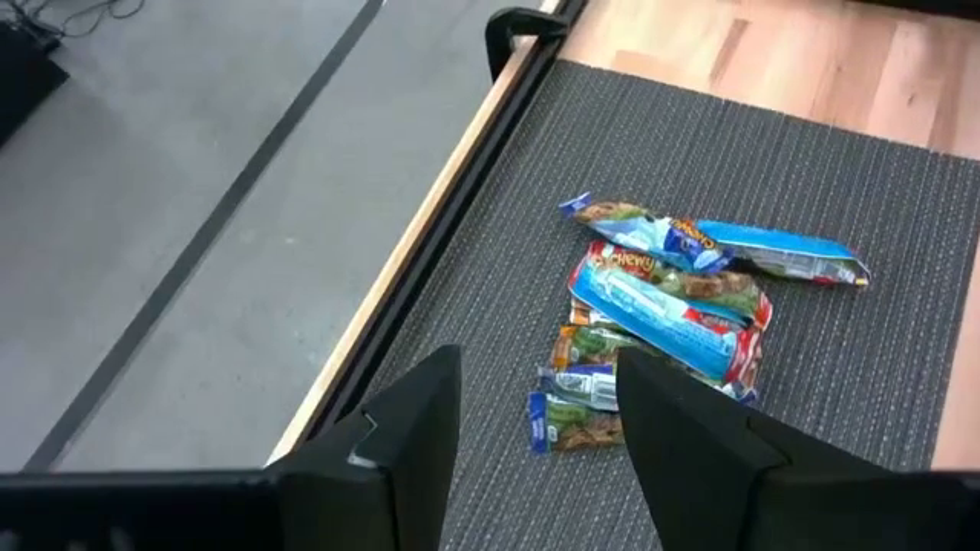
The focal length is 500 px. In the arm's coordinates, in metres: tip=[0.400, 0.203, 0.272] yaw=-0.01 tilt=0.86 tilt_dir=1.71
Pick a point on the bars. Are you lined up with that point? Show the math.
Bars: at (674, 328)
Going straight down, the gripper lands at: (575, 490)
Offset right in the image ~ 0.070 m
Offset up in the image ~ 0.090 m
Image right, in the arm's axes = (cos(yaw), sin(yaw)) = (cos(-0.01), sin(-0.01)) = (1.000, -0.010)
Image up, in the arm's axes = (-sin(yaw), cos(yaw)) = (0.010, 1.000)
Move = offset right * image right + offset up * image up = 0.070 * (1.000, -0.010) + 0.090 * (0.010, 1.000) = (0.071, 0.089) m
New position = tip + move = (0.400, 0.203) + (0.071, 0.089) = (0.471, 0.292) m
Distance to move = sqrt(0.071**2 + 0.089**2) = 0.114 m
Lined up (within 0.02 m)? 0.114 >= 0.02, so no
